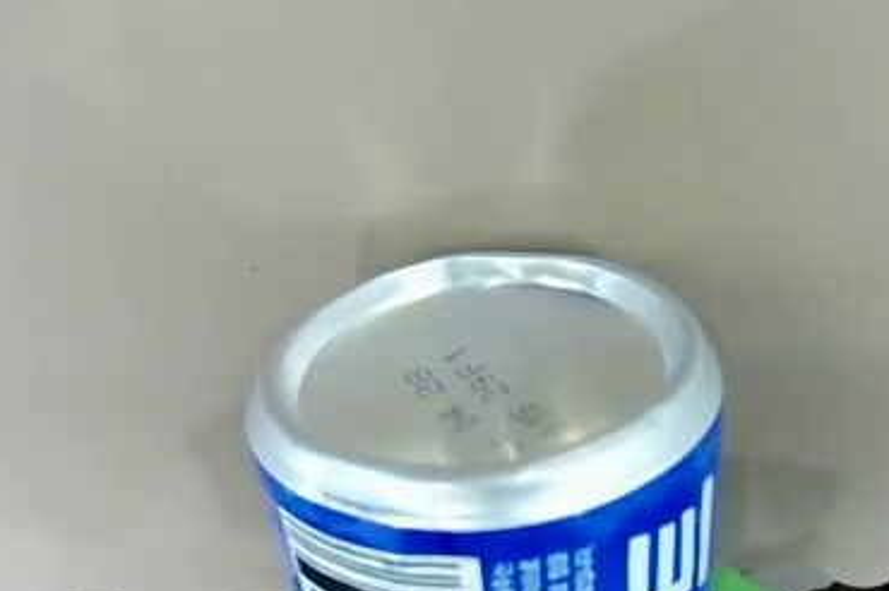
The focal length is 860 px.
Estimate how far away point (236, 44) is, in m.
0.11
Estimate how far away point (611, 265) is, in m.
0.12
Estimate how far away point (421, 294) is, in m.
0.12
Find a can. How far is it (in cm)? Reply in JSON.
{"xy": [484, 433], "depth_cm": 8.6}
